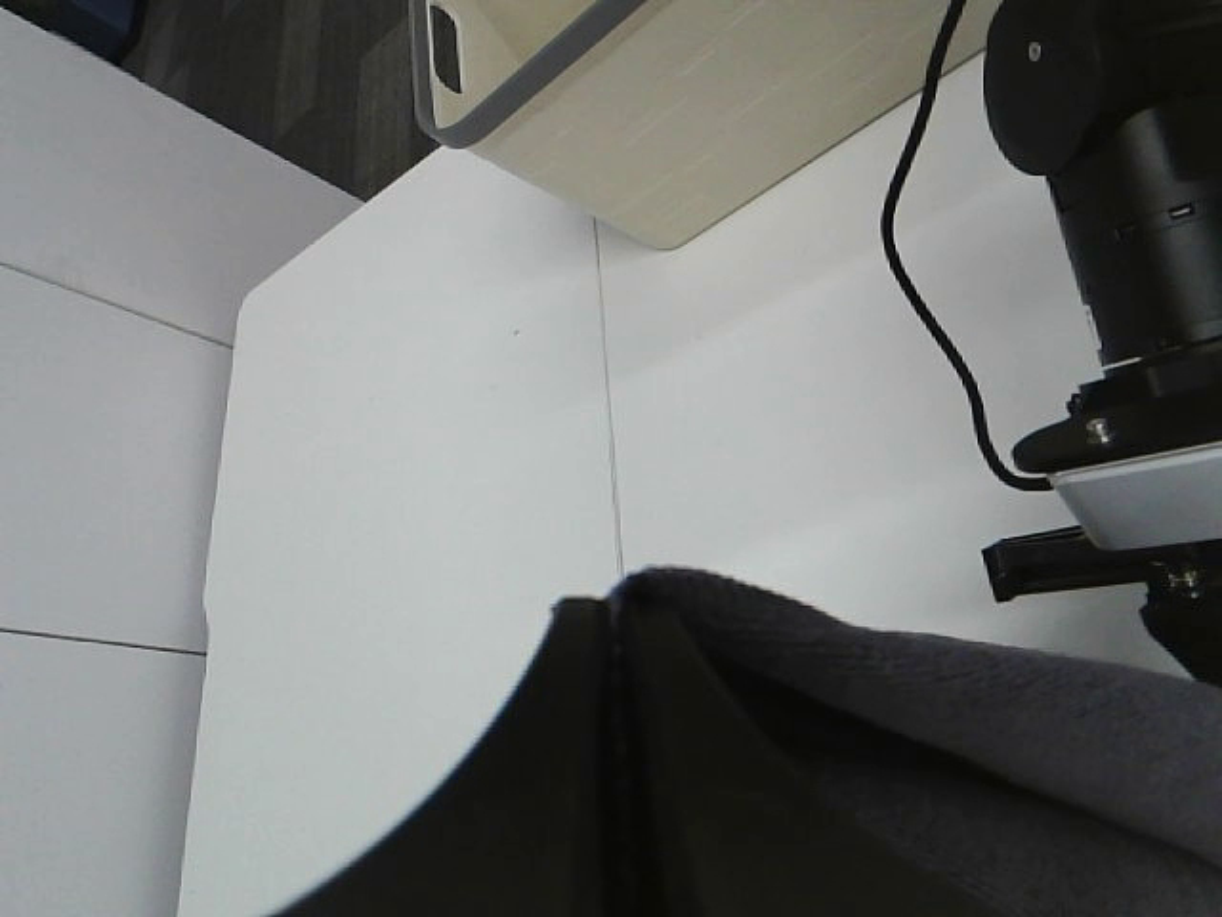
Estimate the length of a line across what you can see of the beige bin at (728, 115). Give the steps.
True size ≈ 28.8 cm
Edge pixels: (421, 125), (865, 125)
Size in the image = 865 - 421 = 444 px
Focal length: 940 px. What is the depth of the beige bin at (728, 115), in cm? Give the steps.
Distance from the camera = focal length × true size / size in the image = 940 × 28.8 / 444 = 61.0 cm
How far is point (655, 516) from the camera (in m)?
0.648
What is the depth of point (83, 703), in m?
0.948
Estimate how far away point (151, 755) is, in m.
0.979
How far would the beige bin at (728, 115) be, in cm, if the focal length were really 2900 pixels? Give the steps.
Distance from the camera = focal length × true size / size in the image = 2900 × 28.8 / 444 = 188.1 cm
